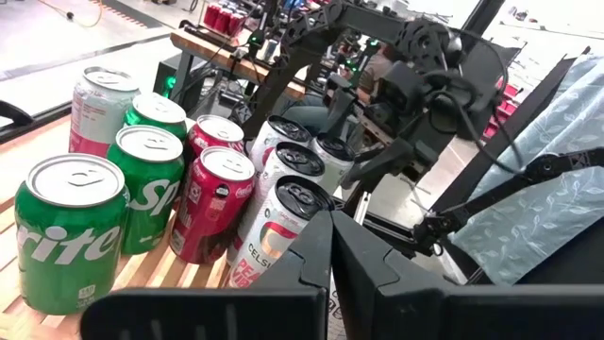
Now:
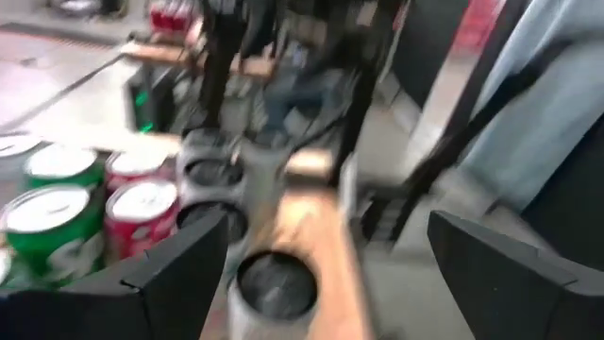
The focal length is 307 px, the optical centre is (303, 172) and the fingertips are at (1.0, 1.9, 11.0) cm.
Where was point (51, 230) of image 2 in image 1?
[151, 163]
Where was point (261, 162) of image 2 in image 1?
[332, 165]
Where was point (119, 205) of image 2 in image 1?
[208, 161]
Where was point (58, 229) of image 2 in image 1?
[156, 164]
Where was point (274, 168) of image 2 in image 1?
[340, 174]
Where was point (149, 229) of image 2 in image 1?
[230, 191]
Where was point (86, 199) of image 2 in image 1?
[181, 147]
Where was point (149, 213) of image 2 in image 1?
[232, 177]
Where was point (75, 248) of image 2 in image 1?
[163, 187]
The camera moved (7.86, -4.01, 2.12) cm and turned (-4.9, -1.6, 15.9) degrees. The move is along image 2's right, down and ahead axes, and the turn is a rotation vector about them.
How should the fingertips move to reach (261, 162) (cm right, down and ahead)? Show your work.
Match in image 1: (332, 165)
Lens distortion: small
Corrected for the turn = (332, 165) rotated by (4.9, 1.6, -15.9) degrees = (334, 130)
Disparity in x = 334 − 261 = 73 px
Pixels from centre = 334 − 303 = 31 px
Depth = (focal length × move right − pixels from centre × move ahead) / disparity = (307 × 7.86 − 31 × 2.12) / 73 = (2413.02 − 65.72) / 73 = 2347.3 / 73 = 32.2 cm
Right of the camera = (x − centre x) × depth / focal length = (261 − 303) × 32.2 / 307 = -4.4 cm
Down from the camera = (y − centre y) × depth / focal length = (162 − 172) × 32.2 / 307 = -1.0 cm
From the fingertips = (right, down, depth) − fingertips = (-4.4, -1.0, 32.2) − (1.0, 1.9, 11.0) = (-5.4, -2.9, 21.2) cm
Is that point where the fingertips would close? no
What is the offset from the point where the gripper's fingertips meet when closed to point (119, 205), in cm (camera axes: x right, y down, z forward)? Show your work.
Match in image 1: (208, 161)
Lens distortion: small
Corrected for the turn = (208, 161) rotated by (4.9, 1.6, -15.9) degrees = (214, 160)
Disparity in x = 214 − 119 = 95 px
Pixels from centre = 214 − 303 = -89 px
Depth = (focal length × move right − pixels from centre × move ahead) / disparity = (307 × 7.86 − (-89) × 2.12) / 95 = (2413.02 − (-188.68)) / 95 = 2601.7 / 95 = 27.4 cm
Right of the camera ≈ -16.7 cm
Down from the camera ≈ 3.0 cm
From the fingertips = (right, down, depth) − fingertips = (-16.7, 3.0, 27.4) − (1.0, 1.9, 11.0) = (-17.7, 1.1, 16.4) cm
Is that point where the fingertips would close? no
